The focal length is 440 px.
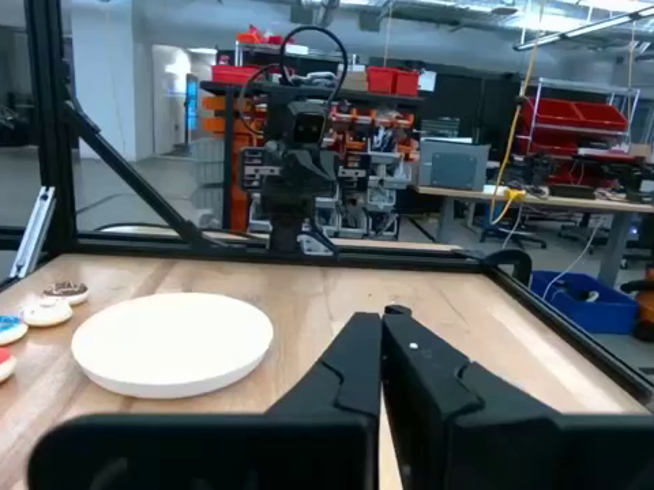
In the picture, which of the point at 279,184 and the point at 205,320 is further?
the point at 279,184

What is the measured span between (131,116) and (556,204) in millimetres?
3966

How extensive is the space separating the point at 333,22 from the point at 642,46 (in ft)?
10.194

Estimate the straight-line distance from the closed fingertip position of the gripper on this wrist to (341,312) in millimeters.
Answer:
470

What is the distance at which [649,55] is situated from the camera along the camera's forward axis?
14.221ft

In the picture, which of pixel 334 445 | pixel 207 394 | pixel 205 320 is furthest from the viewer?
pixel 205 320

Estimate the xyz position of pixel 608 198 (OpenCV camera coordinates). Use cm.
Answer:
(162.6, -27.2, 250.1)

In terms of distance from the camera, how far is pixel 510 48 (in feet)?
14.300

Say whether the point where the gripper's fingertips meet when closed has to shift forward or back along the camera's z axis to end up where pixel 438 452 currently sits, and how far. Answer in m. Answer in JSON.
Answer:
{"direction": "back", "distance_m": 0.048}

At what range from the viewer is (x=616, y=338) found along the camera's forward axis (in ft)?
7.578

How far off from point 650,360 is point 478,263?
77.17 inches

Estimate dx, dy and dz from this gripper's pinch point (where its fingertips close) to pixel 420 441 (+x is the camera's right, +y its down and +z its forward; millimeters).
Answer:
(2, 12, -40)

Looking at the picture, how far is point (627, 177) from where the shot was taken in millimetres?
2974

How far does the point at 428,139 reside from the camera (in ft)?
7.191

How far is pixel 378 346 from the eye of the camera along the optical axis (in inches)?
3.09

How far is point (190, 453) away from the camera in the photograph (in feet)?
0.113

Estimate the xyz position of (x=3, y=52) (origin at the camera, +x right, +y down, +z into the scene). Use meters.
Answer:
(-2.842, -1.694, 3.902)

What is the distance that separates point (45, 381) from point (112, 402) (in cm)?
7.2

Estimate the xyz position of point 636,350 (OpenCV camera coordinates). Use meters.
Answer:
(1.579, 0.537, 2.192)

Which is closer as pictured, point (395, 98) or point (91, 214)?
point (395, 98)

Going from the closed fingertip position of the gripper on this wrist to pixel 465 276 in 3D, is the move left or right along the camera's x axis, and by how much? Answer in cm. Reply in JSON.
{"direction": "right", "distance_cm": 22.2}

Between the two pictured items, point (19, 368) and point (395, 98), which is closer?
point (19, 368)

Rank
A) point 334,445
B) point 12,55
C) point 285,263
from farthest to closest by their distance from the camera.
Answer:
point 12,55 > point 285,263 > point 334,445

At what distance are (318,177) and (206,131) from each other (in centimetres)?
212.1

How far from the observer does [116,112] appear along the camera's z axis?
4.411 metres

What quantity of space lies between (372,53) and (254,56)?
1572 millimetres

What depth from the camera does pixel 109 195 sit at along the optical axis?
11.701ft
